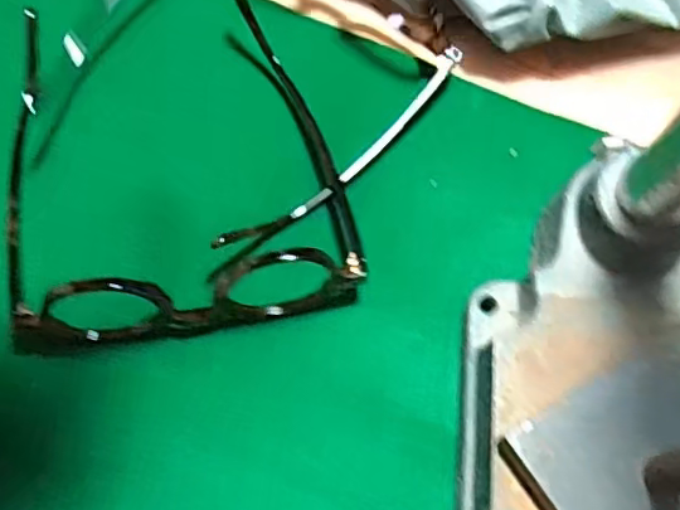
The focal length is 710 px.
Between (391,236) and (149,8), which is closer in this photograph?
(391,236)

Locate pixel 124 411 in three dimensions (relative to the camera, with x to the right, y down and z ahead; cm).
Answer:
(-8.5, 6.1, 27.1)

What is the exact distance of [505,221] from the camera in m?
0.316

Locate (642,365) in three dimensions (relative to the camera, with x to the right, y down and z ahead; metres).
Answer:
(0.105, 0.039, 0.253)

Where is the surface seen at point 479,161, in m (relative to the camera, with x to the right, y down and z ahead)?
(0.062, -0.041, 0.326)

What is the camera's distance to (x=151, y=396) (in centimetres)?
27.4

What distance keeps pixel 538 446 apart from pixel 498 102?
0.168 metres

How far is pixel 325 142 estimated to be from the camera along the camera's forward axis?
1.016 ft

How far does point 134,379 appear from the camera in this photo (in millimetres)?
274

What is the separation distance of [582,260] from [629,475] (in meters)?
0.083

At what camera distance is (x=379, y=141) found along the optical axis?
1.044ft

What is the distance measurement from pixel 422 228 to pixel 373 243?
2.3 cm

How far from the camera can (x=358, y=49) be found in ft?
1.130

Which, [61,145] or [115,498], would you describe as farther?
[61,145]

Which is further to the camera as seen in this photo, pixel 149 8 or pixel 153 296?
pixel 149 8

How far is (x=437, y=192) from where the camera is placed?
31.8 cm

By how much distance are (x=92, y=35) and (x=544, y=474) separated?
0.268 m

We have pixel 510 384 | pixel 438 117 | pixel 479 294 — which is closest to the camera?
pixel 510 384

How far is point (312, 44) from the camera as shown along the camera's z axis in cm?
34.1

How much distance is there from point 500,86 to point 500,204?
6.7cm

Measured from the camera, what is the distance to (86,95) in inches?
12.59

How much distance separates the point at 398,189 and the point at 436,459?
0.115 metres

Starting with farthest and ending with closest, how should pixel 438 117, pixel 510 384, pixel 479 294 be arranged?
pixel 438 117 → pixel 479 294 → pixel 510 384
